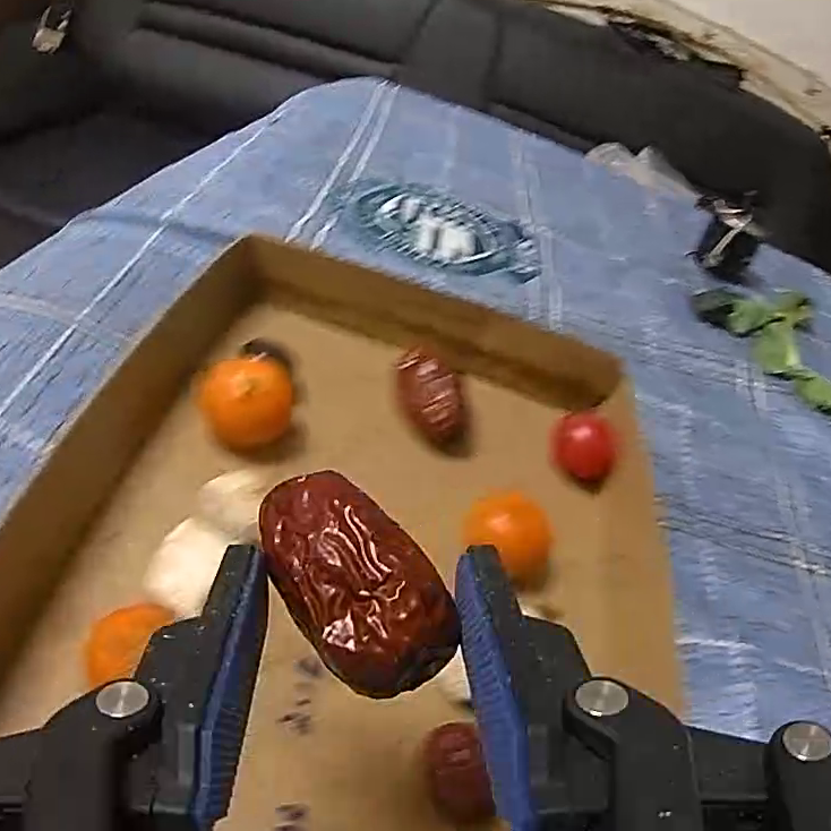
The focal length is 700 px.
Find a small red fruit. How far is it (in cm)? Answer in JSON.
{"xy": [582, 444], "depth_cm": 30.1}
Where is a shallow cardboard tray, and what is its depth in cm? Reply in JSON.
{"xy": [139, 402], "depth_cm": 25.0}
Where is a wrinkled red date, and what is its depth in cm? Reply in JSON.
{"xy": [353, 584], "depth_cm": 11.0}
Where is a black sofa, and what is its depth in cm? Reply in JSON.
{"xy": [254, 40], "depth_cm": 133.8}
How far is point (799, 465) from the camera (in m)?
0.376
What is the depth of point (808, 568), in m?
0.309
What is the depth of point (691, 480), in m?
0.338
